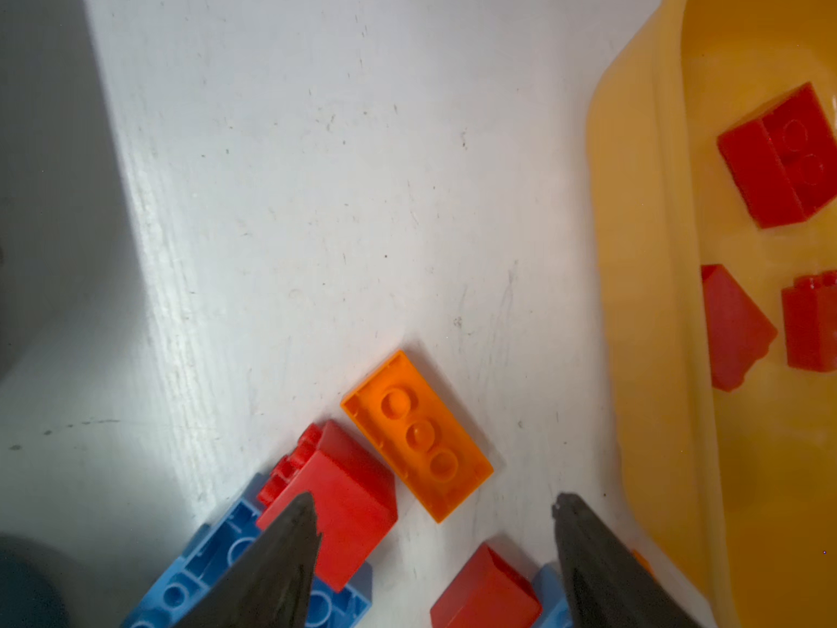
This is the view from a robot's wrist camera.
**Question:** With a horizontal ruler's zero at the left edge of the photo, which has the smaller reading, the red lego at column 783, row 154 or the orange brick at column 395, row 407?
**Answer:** The orange brick.

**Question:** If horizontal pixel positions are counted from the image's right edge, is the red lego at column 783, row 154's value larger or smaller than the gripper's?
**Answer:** Smaller.

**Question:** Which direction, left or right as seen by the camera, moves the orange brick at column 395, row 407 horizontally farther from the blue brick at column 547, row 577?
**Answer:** Left.

